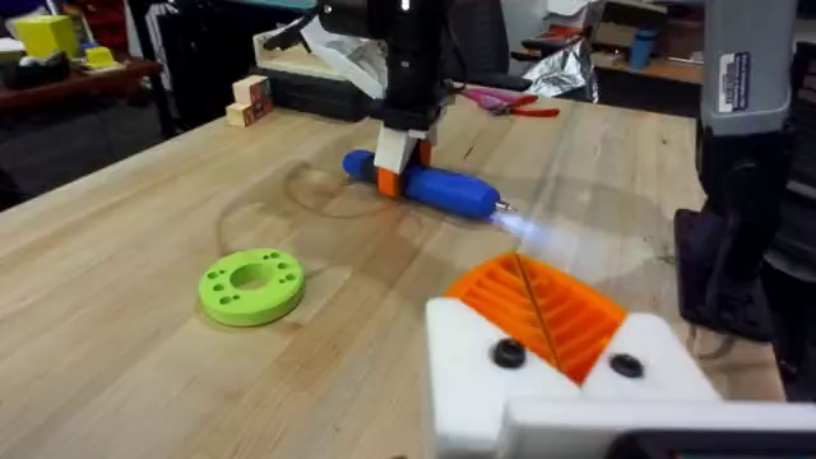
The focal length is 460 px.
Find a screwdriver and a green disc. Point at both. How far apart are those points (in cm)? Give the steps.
Screwdriver: at (451, 191), depth ≈ 52.6 cm
Green disc: at (250, 286), depth ≈ 42.1 cm
Difference in the image plane ≈ 21.6 cm
Depth difference = 52.6 − 42.1 = 10.5 cm
Distance = √(difference in the image plane² + depth difference²) = √(21.6² + 10.5²) = 24.0 cm
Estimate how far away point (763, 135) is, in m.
0.344
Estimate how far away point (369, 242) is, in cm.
49.2
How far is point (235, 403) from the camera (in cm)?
32.4
